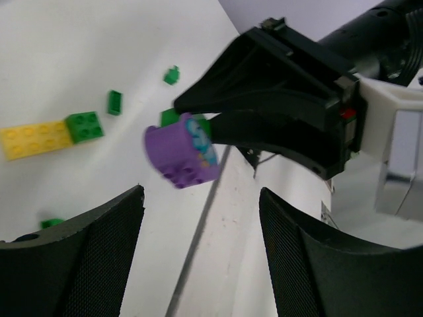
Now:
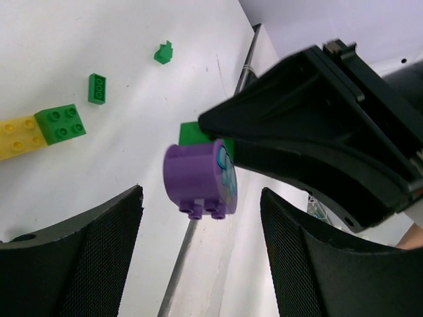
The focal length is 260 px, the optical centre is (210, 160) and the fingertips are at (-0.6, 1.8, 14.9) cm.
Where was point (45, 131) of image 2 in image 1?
[72, 131]
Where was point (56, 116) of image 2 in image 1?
[80, 119]
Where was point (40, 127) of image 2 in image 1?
[68, 128]
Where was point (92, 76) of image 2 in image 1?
[110, 92]
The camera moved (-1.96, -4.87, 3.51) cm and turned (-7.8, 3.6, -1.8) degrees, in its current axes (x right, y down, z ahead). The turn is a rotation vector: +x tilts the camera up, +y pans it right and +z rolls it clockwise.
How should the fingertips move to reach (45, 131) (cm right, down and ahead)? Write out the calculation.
Same point in image 1: (72, 131)
Lens distortion: small
Corrected for the turn = (72, 131) rotated by (7.8, -3.6, 1.8) degrees = (48, 88)
Shift in y = 88 − 131 = -43 px
Pixels from centre = 88 − 160 = -72 px
Depth = (focal length × move down − pixels from centre × move ahead) / shift = (260 × (-4.87) − (-72) × 3.51) / (-43) = (-1266.2 − (-252.72)) / (-43) = -1013.48 / (-43) = 23.6 cm
Right of the camera ≈ -15.1 cm
Down from the camera ≈ -2.7 cm
From the fingertips = (right, down, depth) − fingertips = (-15.1, -2.7, 23.6) − (-0.6, 1.8, 14.9) = (-14.5, -4.5, 8.7) cm
Between the fingers? no
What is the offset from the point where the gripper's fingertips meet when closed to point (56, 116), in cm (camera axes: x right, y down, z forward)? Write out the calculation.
Same point in image 1: (80, 119)
Lens distortion: small
Corrected for the turn = (80, 119) rotated by (7.8, -3.6, 1.8) degrees = (56, 75)
Shift in y = 75 − 116 = -41 px
Pixels from centre = 75 − 160 = -85 px
Depth = (focal length × move down − pixels from centre × move ahead) / shift = (260 × (-4.87) − (-85) × 3.51) / (-41) = (-1266.2 − (-298.35)) / (-41) = -967.85 / (-41) = 23.6 cm
Right of the camera ≈ -14.1 cm
Down from the camera ≈ -4.0 cm
From the fingertips = (right, down, depth) − fingertips = (-14.1, -4.0, 23.6) − (-0.6, 1.8, 14.9) = (-13.5, -5.8, 8.7) cm
Between the fingers? no
